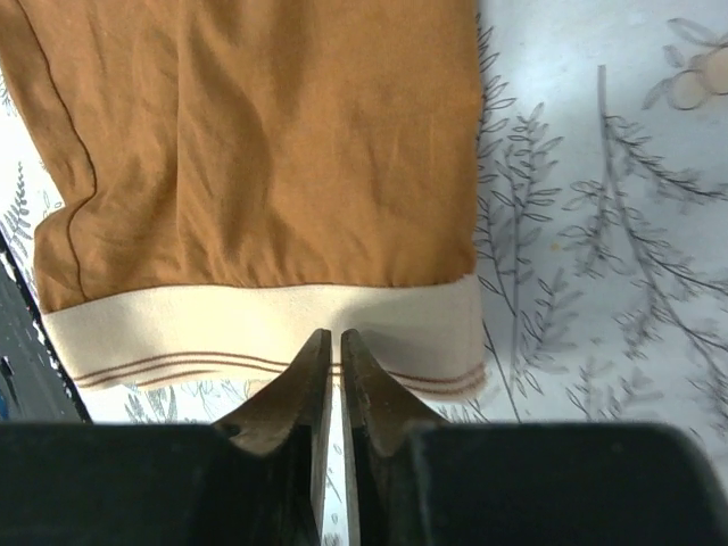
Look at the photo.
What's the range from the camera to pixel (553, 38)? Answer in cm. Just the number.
12.3
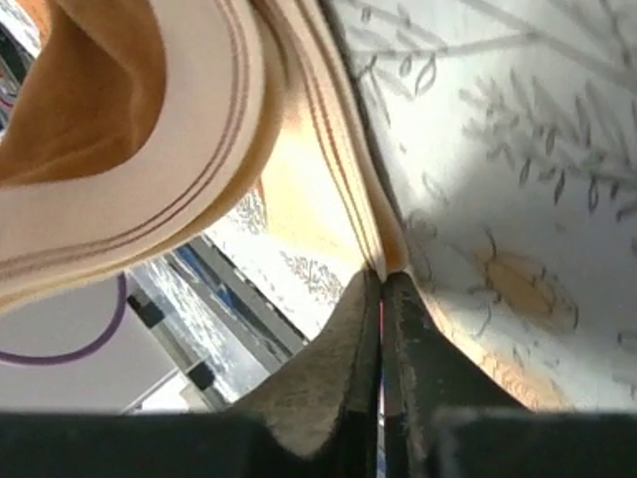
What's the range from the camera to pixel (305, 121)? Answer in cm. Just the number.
12.7
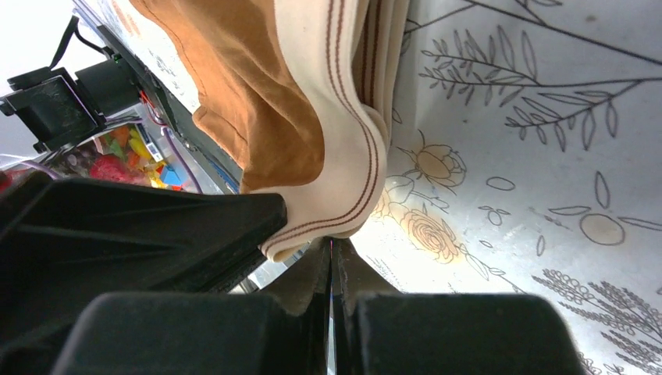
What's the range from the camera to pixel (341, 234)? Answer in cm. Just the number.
12.7
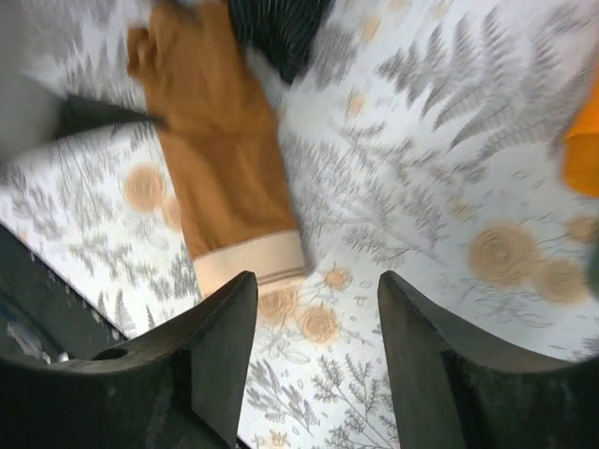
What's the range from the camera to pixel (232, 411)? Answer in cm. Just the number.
10.8
